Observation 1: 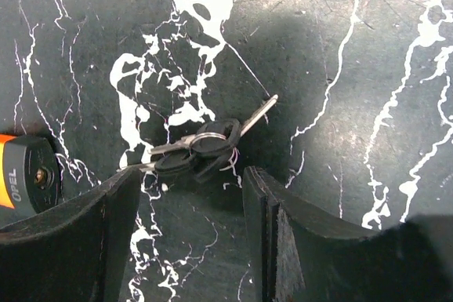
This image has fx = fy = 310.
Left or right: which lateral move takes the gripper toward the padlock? Left.
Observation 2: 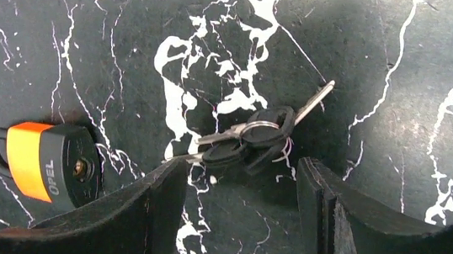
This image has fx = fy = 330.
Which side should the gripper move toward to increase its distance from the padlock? Right.
